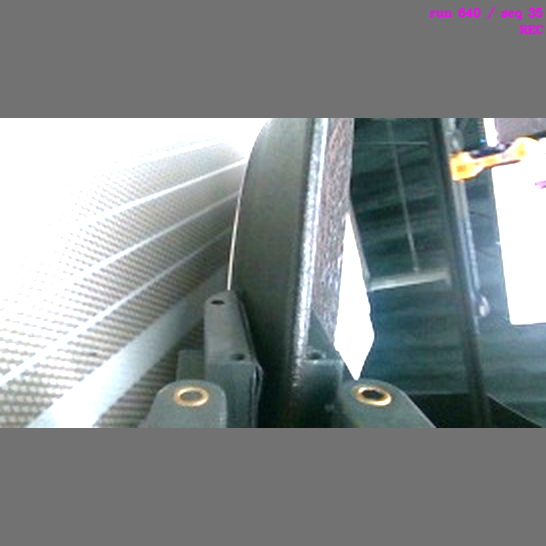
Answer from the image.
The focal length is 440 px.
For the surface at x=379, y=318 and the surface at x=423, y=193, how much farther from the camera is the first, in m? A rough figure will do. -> 0.4 metres.
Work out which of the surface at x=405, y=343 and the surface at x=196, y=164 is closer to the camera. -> The surface at x=196, y=164.
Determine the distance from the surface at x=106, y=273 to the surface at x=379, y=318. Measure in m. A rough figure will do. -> 2.1 metres.
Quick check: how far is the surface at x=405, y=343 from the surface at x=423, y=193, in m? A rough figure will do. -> 0.8 metres.
